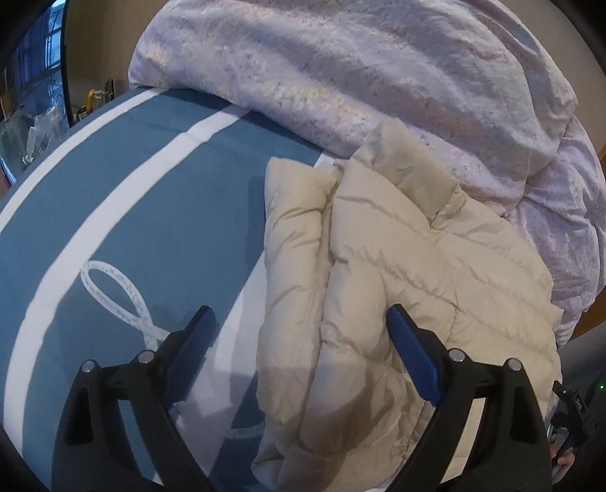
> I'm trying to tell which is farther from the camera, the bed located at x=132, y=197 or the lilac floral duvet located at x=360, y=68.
The lilac floral duvet.
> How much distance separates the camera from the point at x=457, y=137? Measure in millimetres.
207mm.
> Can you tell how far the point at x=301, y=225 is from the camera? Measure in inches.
5.4in.
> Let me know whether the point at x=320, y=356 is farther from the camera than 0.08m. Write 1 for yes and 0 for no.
1
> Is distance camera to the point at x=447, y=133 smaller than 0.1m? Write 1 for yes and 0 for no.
0
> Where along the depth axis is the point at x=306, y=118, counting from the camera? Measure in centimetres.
21.6cm.
